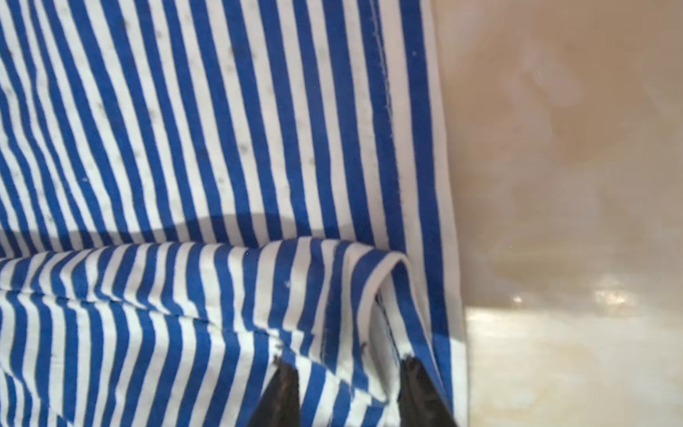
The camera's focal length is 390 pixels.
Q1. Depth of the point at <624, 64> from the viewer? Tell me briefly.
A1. 78 millimeters, roughly.

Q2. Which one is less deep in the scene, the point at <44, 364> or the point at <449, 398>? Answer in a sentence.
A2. It looks like the point at <449, 398> is nearer.

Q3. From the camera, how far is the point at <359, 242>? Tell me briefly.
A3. Maybe 111 millimeters.

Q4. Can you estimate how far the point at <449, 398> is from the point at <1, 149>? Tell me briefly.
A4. approx 169 millimeters

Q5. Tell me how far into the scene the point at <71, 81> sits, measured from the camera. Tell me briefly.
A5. Estimated at 121 millimeters.

